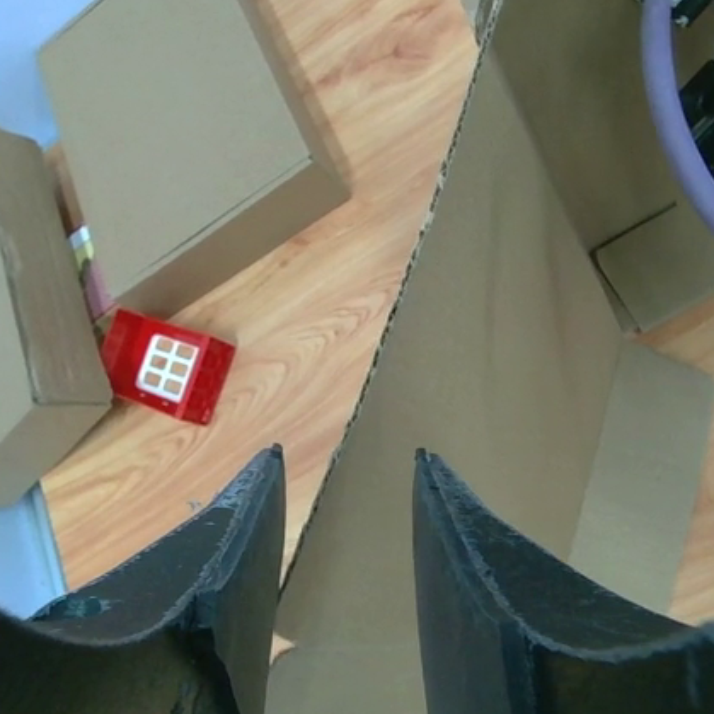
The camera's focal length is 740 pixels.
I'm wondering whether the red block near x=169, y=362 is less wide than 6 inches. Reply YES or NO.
YES
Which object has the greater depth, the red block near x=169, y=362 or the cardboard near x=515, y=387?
It would be the red block.
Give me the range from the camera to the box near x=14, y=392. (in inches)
Around 20.1 inches.
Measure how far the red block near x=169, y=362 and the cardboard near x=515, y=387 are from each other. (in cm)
It comes to 32.6 centimetres.
